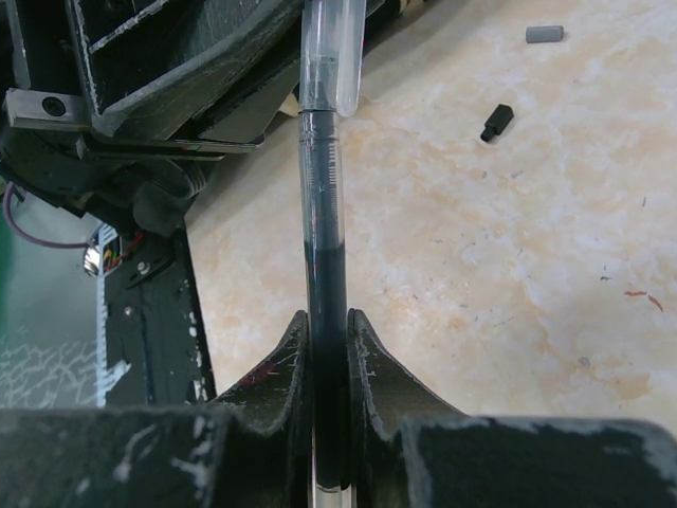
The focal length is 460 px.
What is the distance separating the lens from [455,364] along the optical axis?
12.33 inches

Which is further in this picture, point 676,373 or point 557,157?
point 557,157

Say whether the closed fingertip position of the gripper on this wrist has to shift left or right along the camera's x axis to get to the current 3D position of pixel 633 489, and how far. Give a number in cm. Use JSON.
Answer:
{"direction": "right", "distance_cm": 2.1}

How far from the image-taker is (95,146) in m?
0.147

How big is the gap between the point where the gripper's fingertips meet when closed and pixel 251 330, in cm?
28.0

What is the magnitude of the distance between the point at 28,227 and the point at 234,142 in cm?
70.3

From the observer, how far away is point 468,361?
0.310 metres

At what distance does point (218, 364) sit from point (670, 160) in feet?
1.278

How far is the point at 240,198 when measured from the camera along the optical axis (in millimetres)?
510

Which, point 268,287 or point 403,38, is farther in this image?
point 403,38

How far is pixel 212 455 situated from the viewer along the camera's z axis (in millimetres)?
33

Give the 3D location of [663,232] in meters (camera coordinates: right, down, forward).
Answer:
(0.211, -0.014, 0.289)

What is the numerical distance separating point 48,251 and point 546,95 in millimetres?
656

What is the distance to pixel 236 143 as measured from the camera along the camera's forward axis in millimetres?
167

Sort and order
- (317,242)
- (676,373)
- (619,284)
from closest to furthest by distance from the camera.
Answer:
(317,242), (676,373), (619,284)

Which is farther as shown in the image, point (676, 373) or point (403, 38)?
point (403, 38)

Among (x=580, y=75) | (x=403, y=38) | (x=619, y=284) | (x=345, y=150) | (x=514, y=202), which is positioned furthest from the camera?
(x=403, y=38)

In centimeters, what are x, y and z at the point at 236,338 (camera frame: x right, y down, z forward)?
(-9.3, 7.7, 41.8)

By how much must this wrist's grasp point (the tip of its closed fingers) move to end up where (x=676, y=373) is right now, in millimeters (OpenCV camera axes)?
(192, 46, 103)

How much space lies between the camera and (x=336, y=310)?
0.114m

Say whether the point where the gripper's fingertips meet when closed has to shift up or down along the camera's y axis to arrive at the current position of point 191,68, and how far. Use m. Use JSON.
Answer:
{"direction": "up", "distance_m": 0.067}

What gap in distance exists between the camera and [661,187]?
11.90 inches

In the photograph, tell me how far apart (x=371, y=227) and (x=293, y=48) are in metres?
0.295

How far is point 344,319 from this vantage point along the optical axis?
117mm

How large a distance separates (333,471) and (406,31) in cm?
49.8

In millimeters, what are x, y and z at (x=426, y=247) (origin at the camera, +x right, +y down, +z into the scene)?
(71, -5, 368)

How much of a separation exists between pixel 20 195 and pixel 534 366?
0.837 metres
